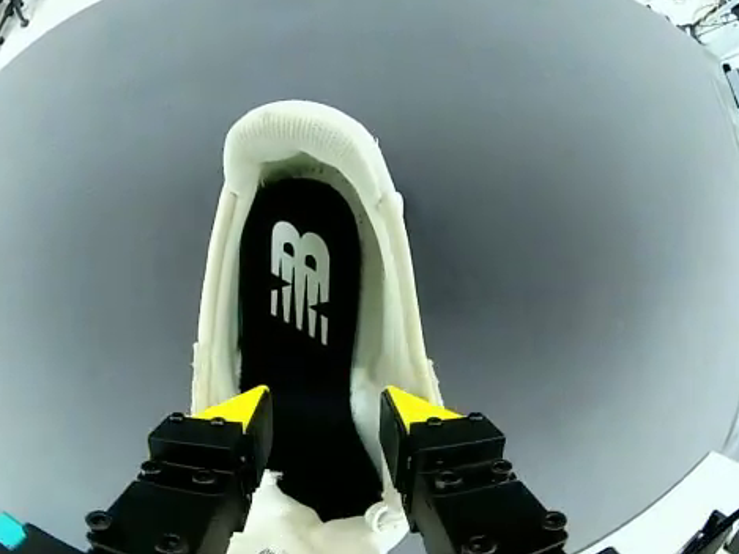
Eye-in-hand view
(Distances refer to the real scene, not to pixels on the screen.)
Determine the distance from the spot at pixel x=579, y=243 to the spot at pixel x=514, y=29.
184 mm

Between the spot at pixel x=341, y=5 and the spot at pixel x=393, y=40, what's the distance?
53 mm

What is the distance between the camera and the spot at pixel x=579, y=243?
211 mm

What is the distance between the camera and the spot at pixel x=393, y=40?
197 mm

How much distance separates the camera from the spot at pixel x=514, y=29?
204 mm

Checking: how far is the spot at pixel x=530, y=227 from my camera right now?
207 mm

